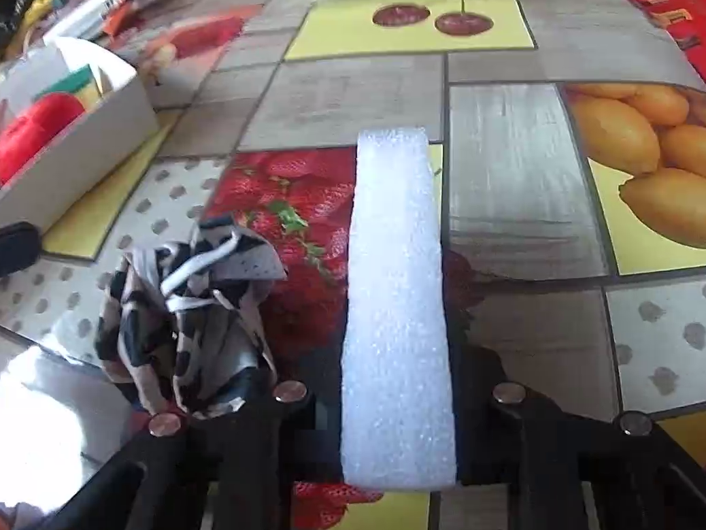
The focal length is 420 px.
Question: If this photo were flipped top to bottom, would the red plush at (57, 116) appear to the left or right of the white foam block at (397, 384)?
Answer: left

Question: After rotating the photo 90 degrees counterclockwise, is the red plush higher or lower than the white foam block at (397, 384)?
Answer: lower

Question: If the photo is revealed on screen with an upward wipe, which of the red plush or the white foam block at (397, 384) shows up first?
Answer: the white foam block

